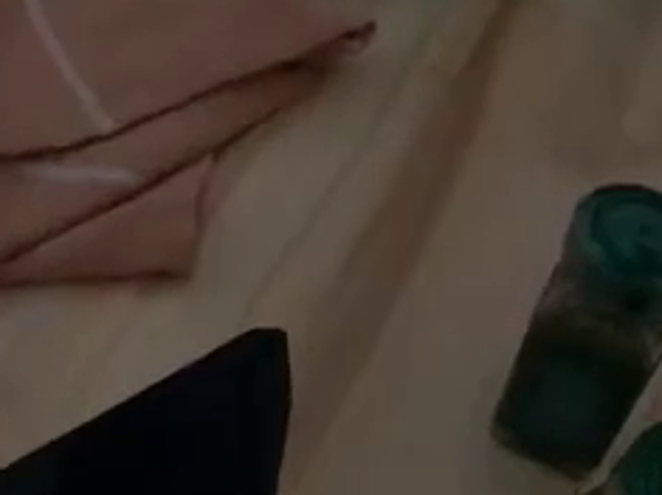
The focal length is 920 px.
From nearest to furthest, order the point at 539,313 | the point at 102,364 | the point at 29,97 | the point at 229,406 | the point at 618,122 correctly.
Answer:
the point at 229,406 < the point at 539,313 < the point at 102,364 < the point at 29,97 < the point at 618,122

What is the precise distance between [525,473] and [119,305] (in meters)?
0.168

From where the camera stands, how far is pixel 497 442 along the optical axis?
0.339m

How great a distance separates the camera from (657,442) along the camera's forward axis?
218 millimetres

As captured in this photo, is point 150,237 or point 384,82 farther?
point 384,82

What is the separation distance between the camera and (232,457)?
89mm

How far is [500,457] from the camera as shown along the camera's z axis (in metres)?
0.336

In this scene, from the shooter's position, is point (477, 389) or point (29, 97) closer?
point (477, 389)

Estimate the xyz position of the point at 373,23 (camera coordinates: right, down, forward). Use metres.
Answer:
(0.023, -0.116, 0.469)

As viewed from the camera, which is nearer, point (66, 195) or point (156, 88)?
point (66, 195)

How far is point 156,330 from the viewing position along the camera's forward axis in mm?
364

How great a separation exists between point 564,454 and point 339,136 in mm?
197

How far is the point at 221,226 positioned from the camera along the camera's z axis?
1.320 feet

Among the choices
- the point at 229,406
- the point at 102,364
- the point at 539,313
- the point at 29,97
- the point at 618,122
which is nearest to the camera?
the point at 229,406

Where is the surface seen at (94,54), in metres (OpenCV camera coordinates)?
(-0.107, -0.089, 0.438)

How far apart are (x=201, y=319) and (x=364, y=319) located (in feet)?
0.210

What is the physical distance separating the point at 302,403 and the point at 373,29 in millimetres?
214

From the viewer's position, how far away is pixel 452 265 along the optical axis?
1.305ft

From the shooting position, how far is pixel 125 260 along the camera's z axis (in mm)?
372

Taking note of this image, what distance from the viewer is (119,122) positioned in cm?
40.7

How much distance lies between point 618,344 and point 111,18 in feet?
0.986

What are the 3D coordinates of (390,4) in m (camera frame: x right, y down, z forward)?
(0.035, -0.142, 0.527)

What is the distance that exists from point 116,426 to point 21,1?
0.424 m
